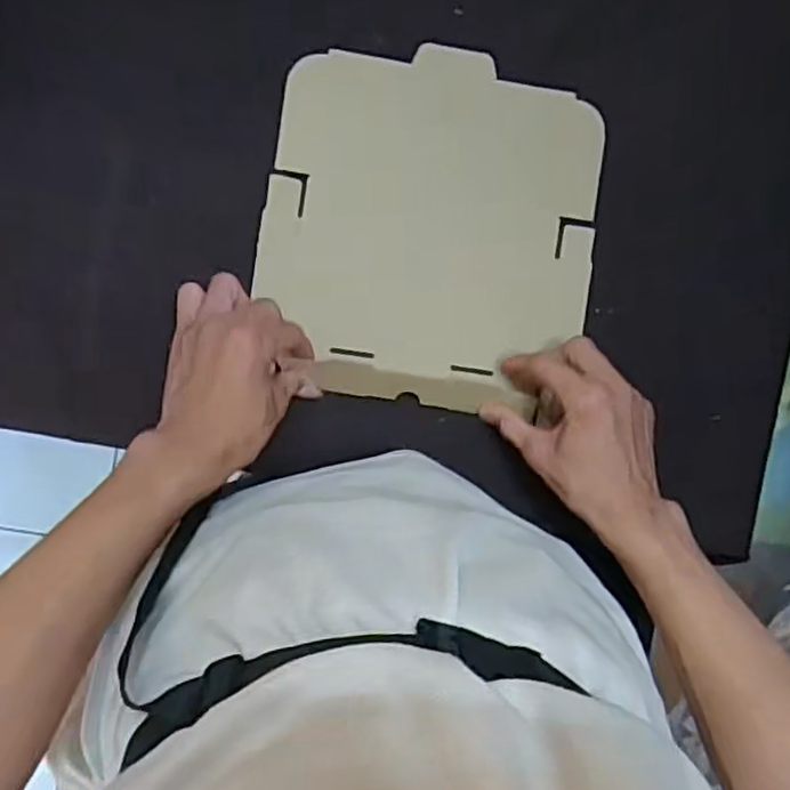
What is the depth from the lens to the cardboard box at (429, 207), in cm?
57.3
